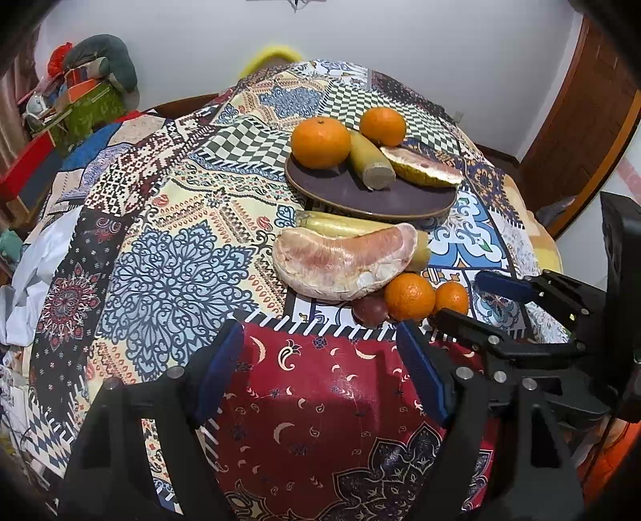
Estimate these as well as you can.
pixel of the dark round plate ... <361, 196>
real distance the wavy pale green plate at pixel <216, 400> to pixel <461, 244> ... not in this picture
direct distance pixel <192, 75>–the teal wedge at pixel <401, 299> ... no teal wedge visible
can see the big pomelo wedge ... yes
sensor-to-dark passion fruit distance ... 6.3 inches
